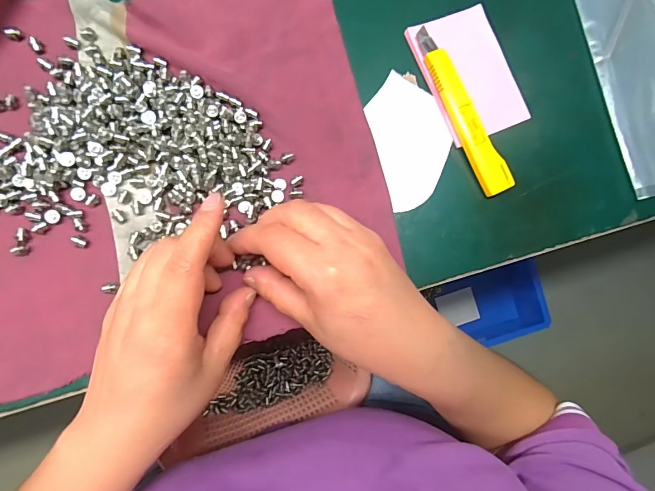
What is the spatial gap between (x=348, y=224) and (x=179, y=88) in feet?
0.483

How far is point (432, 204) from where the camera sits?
0.927 feet

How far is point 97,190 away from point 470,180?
0.836 feet

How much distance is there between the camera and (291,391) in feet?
1.471

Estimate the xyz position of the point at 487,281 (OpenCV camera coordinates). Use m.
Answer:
(0.439, 0.098, 1.062)

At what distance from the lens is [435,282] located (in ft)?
0.908

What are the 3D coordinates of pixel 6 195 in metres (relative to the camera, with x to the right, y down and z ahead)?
(-0.199, -0.031, 0.242)

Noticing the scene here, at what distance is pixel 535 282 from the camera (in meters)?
1.003

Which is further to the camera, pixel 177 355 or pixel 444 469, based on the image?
pixel 444 469

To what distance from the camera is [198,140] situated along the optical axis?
0.824ft

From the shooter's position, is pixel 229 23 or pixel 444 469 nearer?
pixel 444 469

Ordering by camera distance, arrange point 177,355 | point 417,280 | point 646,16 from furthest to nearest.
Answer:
point 646,16 → point 417,280 → point 177,355

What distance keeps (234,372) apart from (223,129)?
0.951 ft

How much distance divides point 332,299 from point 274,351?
0.858ft

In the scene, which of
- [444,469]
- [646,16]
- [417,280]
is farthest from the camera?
[646,16]

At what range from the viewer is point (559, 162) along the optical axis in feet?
0.974

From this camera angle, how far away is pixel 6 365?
23.3 centimetres

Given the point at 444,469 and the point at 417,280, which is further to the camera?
the point at 417,280

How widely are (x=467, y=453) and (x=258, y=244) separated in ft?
0.595

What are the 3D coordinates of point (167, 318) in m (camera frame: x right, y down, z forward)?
(-0.080, 0.036, 0.195)

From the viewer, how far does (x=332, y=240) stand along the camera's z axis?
0.213 metres

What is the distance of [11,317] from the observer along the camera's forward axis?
0.773 feet

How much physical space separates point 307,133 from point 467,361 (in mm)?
186
